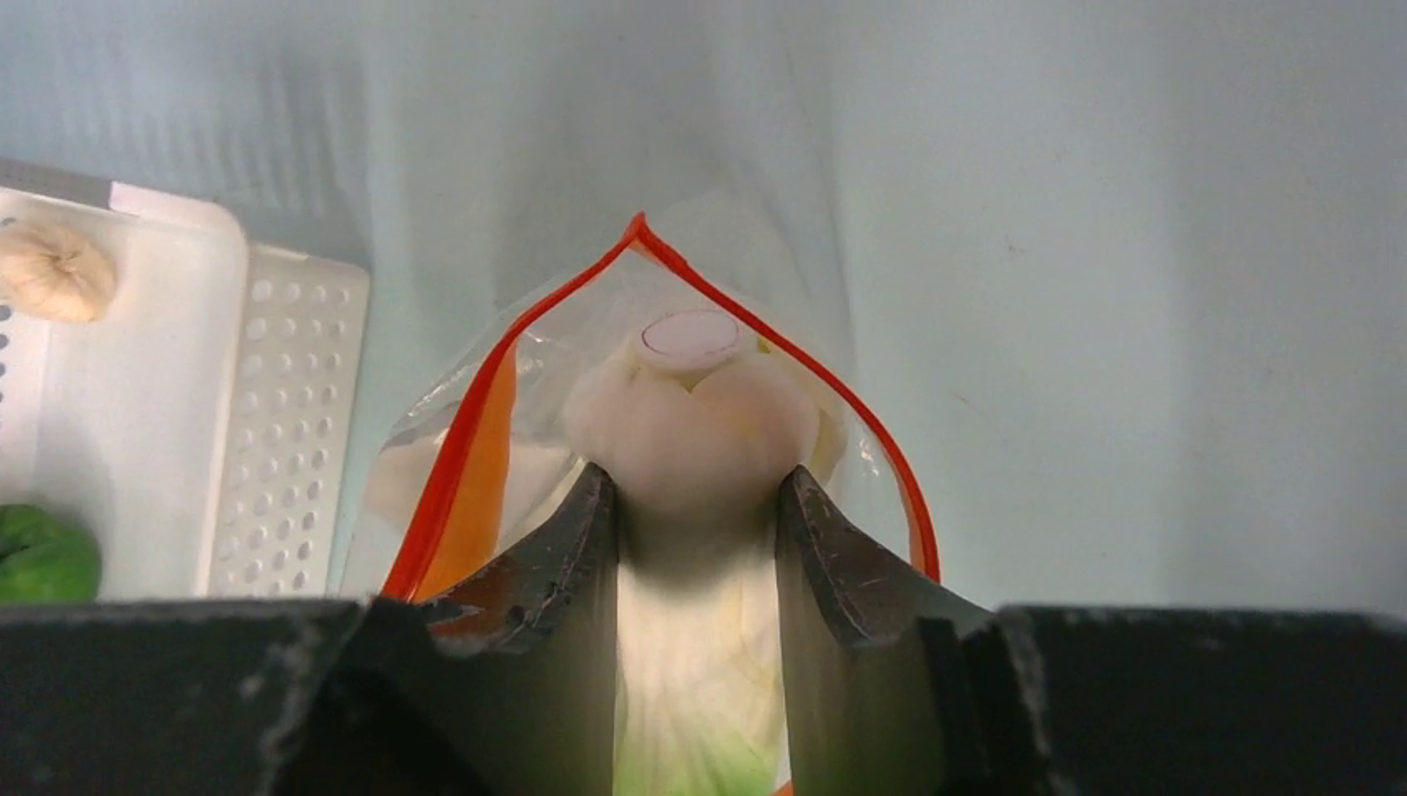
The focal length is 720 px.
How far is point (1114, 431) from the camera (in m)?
0.277
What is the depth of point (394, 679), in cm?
4.3
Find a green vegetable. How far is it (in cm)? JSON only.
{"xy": [37, 556], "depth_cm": 34.7}
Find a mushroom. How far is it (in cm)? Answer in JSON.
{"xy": [60, 271], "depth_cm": 33.9}
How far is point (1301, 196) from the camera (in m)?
0.259
